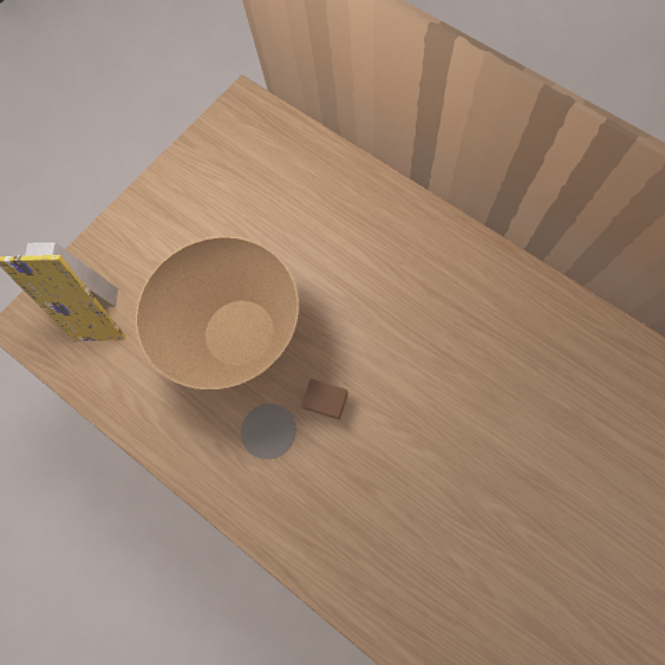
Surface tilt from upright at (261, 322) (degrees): 90°
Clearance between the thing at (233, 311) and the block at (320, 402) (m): 0.068 meters
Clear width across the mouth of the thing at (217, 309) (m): 0.245 meters
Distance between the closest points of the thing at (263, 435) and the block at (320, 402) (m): 0.023 meters
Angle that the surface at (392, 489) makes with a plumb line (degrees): 90°
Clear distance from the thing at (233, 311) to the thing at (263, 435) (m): 0.064 meters
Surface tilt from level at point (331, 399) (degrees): 0°
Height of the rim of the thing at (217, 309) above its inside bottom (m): 0.124 meters
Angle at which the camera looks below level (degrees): 72°
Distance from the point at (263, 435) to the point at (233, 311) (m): 0.232 meters
